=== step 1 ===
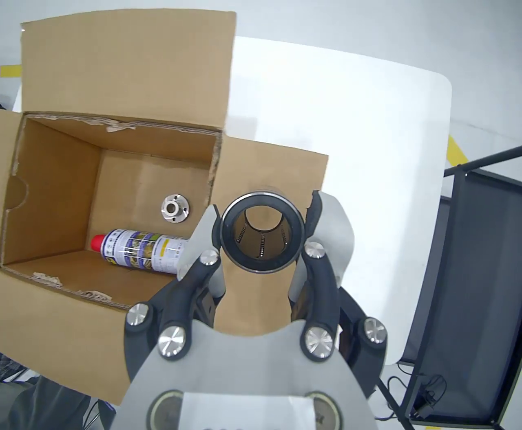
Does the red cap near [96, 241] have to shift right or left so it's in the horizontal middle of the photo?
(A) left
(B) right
B
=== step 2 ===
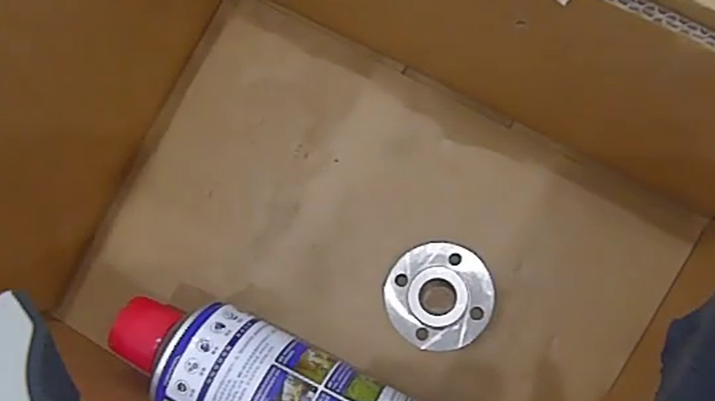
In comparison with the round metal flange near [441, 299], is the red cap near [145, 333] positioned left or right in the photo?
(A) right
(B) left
B
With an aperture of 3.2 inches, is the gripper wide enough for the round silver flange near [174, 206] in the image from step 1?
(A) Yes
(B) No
A
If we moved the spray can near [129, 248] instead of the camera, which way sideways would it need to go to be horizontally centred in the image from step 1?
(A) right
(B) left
A
